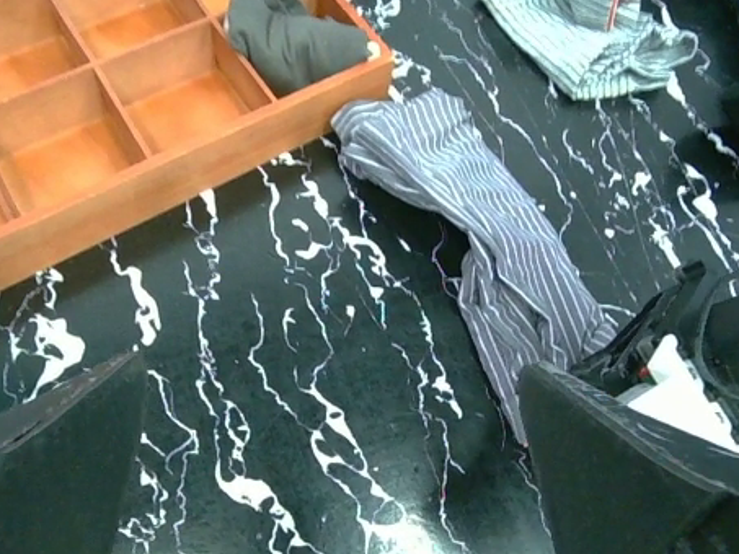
Question: How far from the camera would you say the point at (x=35, y=108) is, in cm?
Answer: 39.0 cm.

Question: How far is the point at (x=509, y=545) from where the picture was taken, in cm?
Answer: 34.5 cm.

Question: Estimate the camera's range to the point at (x=314, y=497). [cm]
Answer: 34.3 cm.

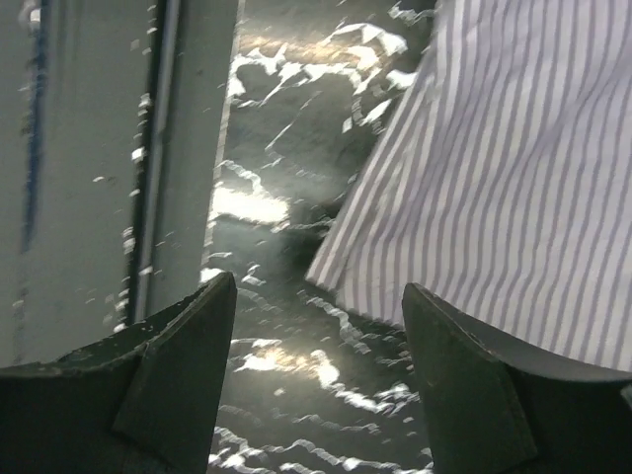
Question: How far from the camera would you say the point at (x=310, y=429) is, in cm?
Answer: 22.2 cm.

Question: How far is the point at (x=483, y=220) from where the picture was taken, in cm?
Answer: 19.6 cm.

Question: Estimate the camera's range to the point at (x=420, y=190). [cm]
Answer: 19.2 cm.

